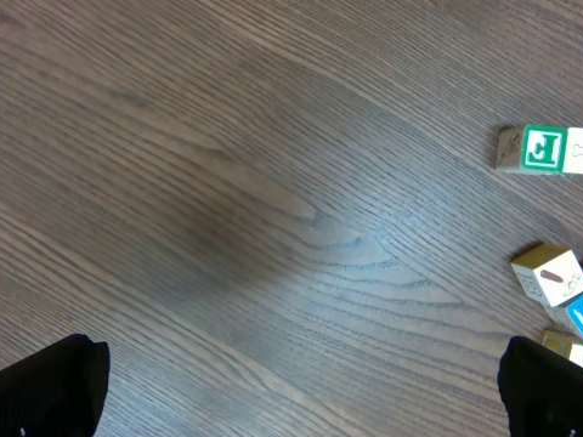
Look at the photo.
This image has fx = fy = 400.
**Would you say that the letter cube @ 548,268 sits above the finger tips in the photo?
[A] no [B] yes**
B

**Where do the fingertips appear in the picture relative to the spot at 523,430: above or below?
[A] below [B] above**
B

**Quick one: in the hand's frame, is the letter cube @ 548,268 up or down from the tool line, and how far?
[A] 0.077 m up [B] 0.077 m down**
B

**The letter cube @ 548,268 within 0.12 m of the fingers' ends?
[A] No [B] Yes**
A

